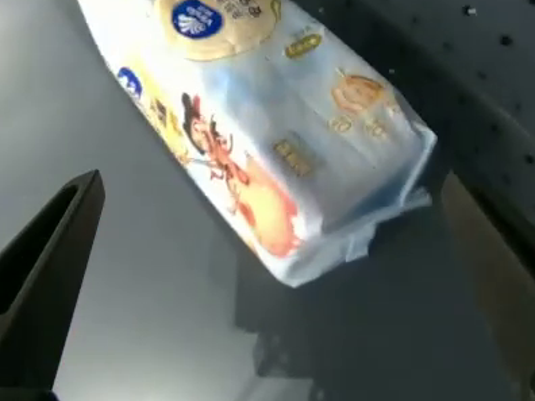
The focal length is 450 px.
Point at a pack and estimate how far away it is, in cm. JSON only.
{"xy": [251, 119], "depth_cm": 18.2}
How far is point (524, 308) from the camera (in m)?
0.088
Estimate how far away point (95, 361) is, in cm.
24.9
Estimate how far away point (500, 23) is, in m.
0.213
